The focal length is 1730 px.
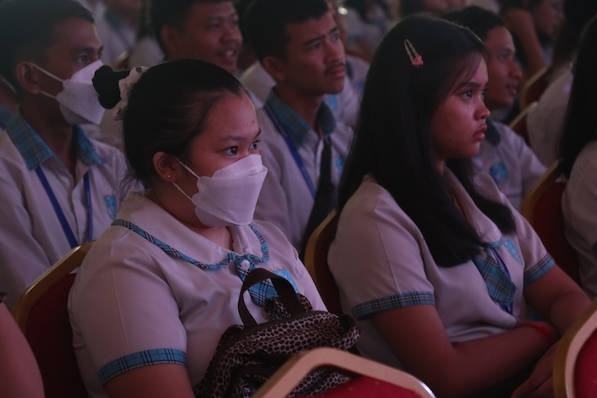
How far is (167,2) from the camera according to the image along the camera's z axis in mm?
6961

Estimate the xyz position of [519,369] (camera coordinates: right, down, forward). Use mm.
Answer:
(484, 374, 3781)

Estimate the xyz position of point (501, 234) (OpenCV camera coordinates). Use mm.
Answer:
(482, 85, 4105)

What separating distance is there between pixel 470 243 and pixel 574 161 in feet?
3.45

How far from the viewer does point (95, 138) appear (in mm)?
6215

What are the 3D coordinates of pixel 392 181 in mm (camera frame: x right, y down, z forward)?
(211, -40, 3891)

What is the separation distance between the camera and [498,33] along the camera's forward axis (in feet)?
20.9

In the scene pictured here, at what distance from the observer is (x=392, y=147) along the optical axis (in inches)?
153

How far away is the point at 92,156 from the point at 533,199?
49.0 inches

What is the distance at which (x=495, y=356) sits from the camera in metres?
3.70

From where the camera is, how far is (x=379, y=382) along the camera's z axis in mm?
2475

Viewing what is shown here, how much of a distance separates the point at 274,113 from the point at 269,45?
0.38 metres

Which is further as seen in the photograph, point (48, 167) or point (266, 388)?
point (48, 167)

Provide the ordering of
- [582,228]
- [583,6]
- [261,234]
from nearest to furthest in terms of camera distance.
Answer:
1. [261,234]
2. [582,228]
3. [583,6]

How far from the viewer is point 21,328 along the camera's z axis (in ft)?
10.3

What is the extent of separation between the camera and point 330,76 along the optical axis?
6.14 m

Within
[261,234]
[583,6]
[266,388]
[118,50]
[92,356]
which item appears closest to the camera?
[266,388]

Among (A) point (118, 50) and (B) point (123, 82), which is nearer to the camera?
(B) point (123, 82)

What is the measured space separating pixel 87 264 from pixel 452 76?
1.14 metres

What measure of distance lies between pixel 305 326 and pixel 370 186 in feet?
3.30

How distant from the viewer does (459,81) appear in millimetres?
3891

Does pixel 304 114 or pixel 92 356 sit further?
pixel 304 114

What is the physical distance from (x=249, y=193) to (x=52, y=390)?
52 cm
